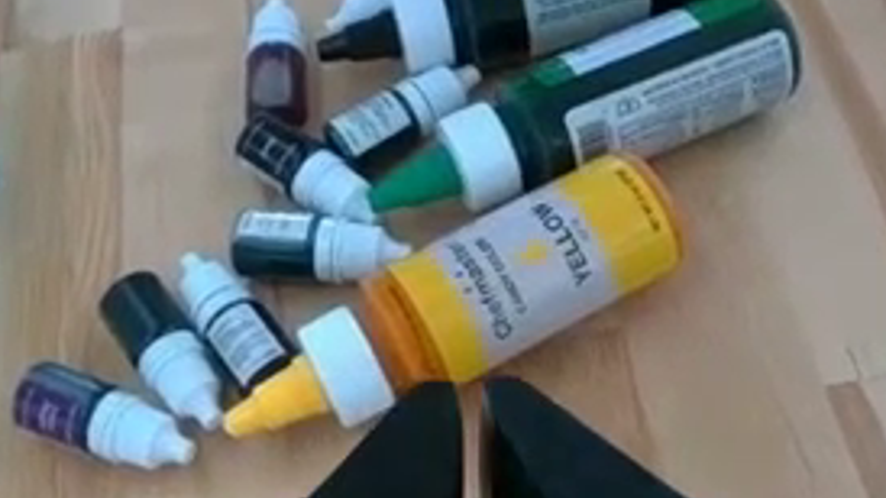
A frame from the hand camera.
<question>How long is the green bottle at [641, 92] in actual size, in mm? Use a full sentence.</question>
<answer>The object referred to as the green bottle at [641, 92] is roughly 120 mm long.</answer>
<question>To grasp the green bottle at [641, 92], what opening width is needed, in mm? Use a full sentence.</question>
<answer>To grasp the green bottle at [641, 92], the gripper must open about 28 mm.</answer>
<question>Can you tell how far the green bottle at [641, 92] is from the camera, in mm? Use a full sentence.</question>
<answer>The green bottle at [641, 92] is at a depth of 272 mm.</answer>
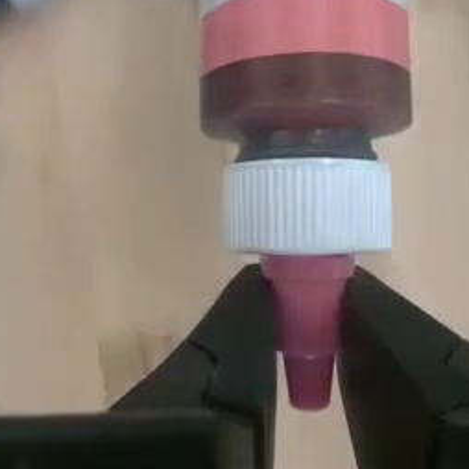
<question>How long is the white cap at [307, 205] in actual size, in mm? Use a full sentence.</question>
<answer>The object referred to as the white cap at [307, 205] is roughly 26 mm long.</answer>
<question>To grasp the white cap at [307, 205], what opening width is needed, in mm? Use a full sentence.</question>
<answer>To grasp the white cap at [307, 205], the gripper must open about 14 mm.</answer>
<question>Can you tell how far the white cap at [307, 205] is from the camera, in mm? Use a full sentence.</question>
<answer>The white cap at [307, 205] is at a depth of 89 mm.</answer>
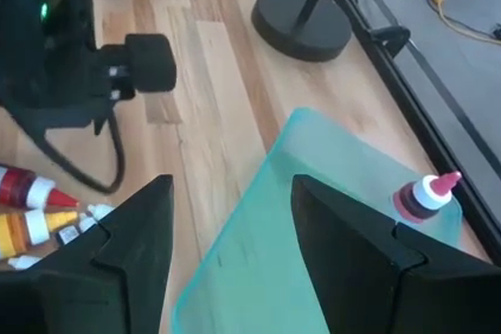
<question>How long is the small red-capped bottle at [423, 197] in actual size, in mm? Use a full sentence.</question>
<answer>The object referred to as the small red-capped bottle at [423, 197] is roughly 57 mm long.</answer>
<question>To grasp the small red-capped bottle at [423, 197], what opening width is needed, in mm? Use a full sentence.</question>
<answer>To grasp the small red-capped bottle at [423, 197], the gripper must open about 30 mm.</answer>
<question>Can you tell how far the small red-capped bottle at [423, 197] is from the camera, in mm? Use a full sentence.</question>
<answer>The small red-capped bottle at [423, 197] is at a depth of 333 mm.</answer>
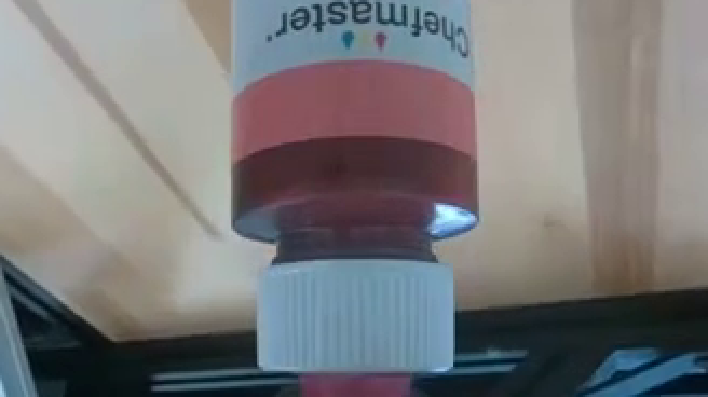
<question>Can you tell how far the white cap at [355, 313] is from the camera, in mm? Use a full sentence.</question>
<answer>The white cap at [355, 313] is at a depth of 89 mm.</answer>
